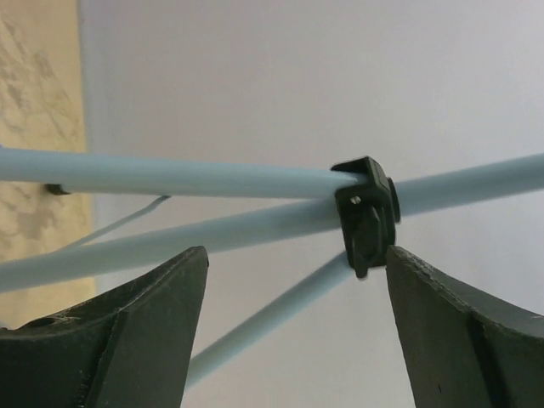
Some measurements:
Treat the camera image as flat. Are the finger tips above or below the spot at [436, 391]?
Above
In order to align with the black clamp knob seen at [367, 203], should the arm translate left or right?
Right
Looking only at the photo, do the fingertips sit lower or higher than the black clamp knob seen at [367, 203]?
Lower
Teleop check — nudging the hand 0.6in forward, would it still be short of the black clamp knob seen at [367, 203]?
Yep
